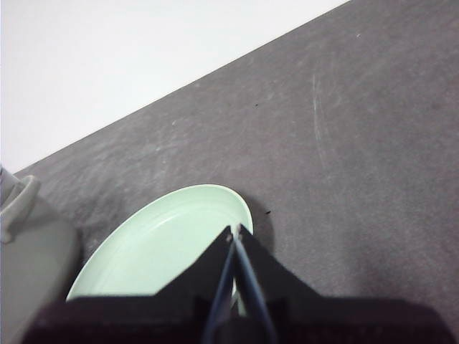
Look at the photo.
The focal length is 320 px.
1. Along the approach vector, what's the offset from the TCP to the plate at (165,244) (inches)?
7.0 inches
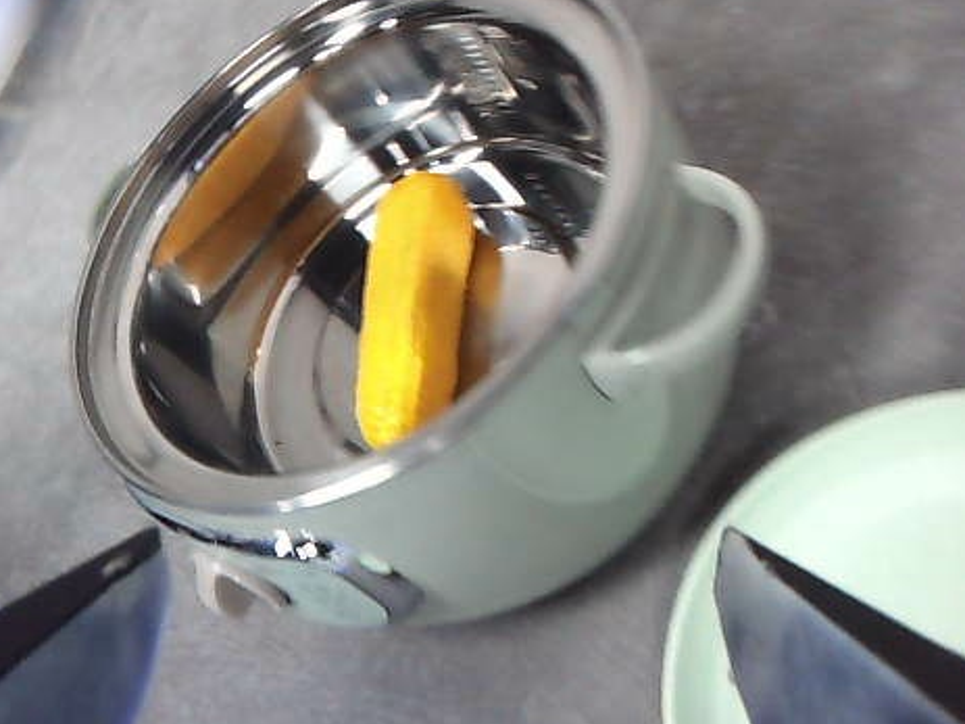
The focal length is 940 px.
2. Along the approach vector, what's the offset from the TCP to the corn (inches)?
9.3 inches
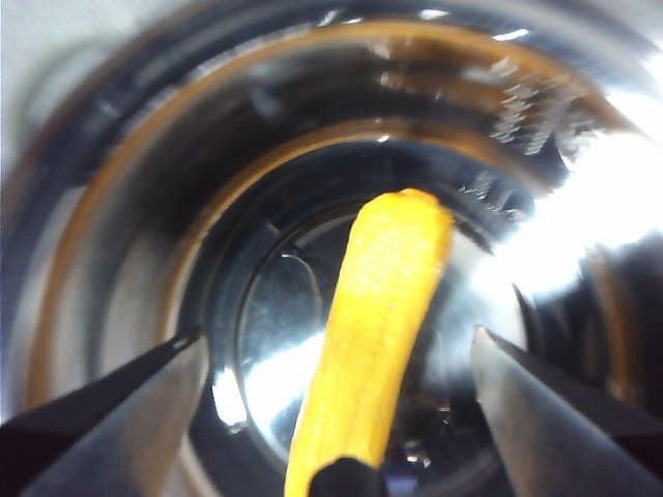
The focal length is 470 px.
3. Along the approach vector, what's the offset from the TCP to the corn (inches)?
1.0 inches
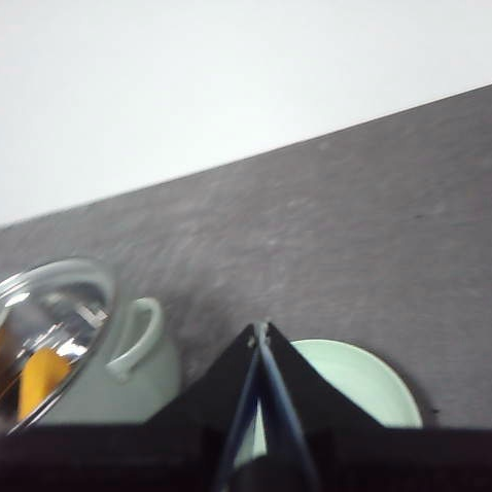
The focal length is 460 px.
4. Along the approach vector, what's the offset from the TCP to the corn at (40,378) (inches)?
10.0 inches
